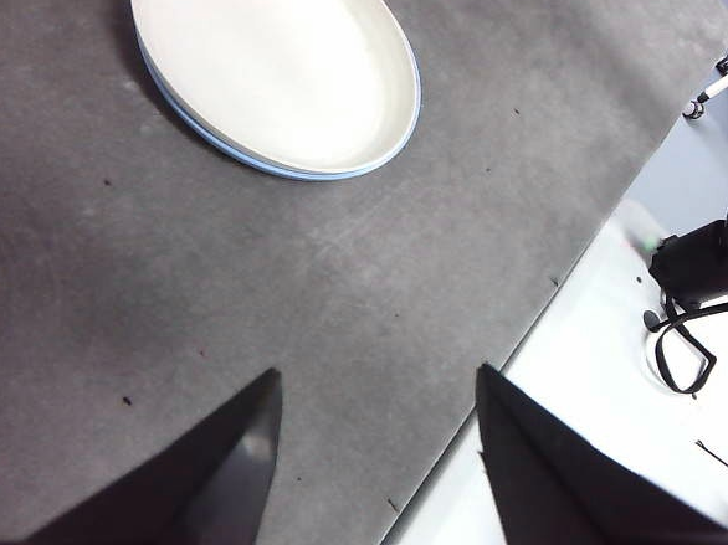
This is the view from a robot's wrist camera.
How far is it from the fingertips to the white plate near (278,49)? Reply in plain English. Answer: The white plate near (278,49) sits 342 mm from the gripper's fingertips.
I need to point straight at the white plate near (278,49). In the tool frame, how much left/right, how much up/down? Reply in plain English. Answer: To center the white plate near (278,49) on the tool axis, the gripper moves 75 mm left and 63 mm up.
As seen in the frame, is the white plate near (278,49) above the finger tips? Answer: Yes.
